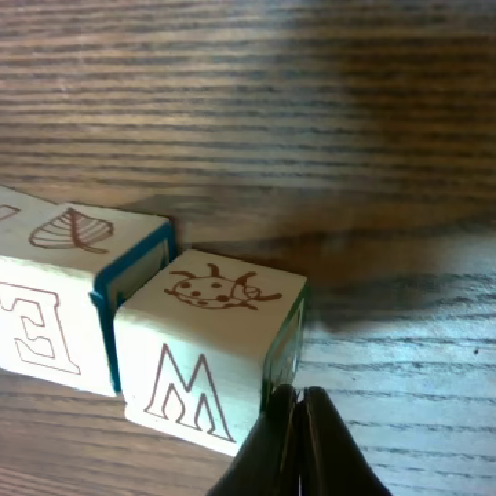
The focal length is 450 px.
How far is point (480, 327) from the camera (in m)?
0.098
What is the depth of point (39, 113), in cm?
10.3
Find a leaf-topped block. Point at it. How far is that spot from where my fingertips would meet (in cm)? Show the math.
Where the fingertips would meet: pixel (296, 410), depth: about 9.5 cm
Leaf-topped block: pixel (55, 274), depth: about 8.2 cm
Ahead = object depth - fingertip depth = 8.2 - 9.5 = -1.3 cm
Right of the fingertips: about -4.5 cm
Down from the fingertips: about -3.0 cm
Straight-line distance = sqrt(ahead^2 + right^2 + down^2) = sqrt((-1.3)^2 + (-4.5)^2 + (-3.0)^2) = 5.6 cm
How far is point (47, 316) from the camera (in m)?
0.087
